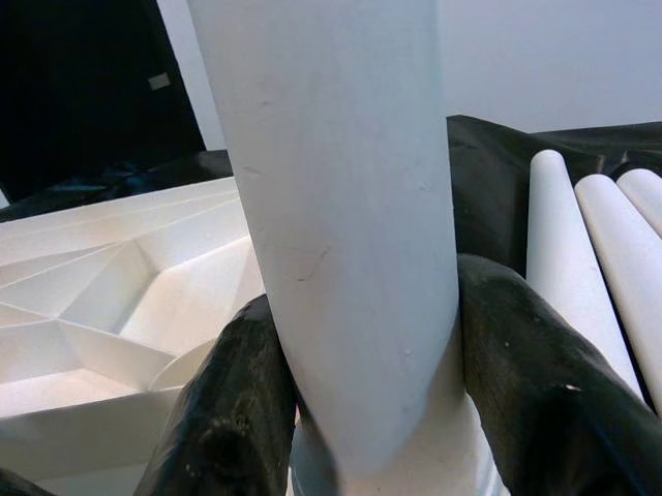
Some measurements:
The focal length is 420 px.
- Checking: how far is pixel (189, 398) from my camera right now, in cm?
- around 6.1 cm
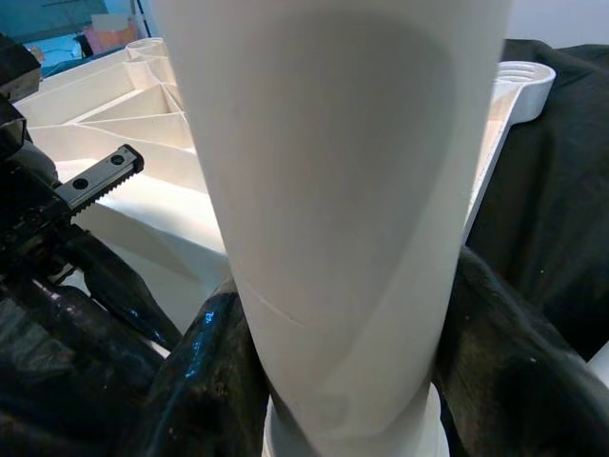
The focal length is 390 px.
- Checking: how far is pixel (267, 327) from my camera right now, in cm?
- around 6.1 cm
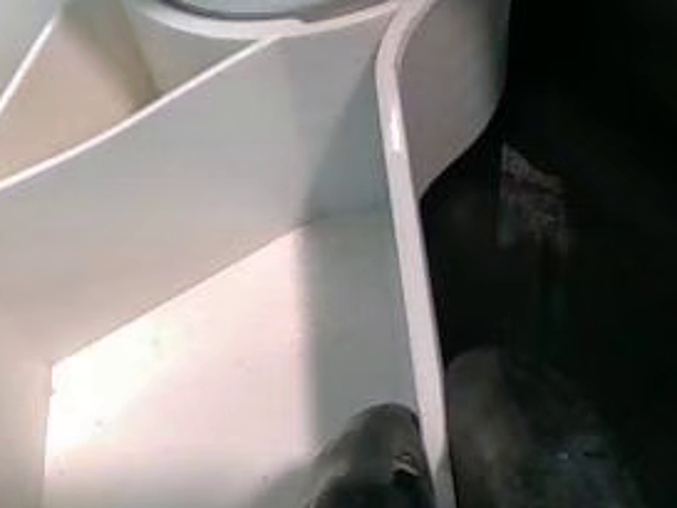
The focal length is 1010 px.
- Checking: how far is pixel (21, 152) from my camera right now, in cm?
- around 15.0 cm
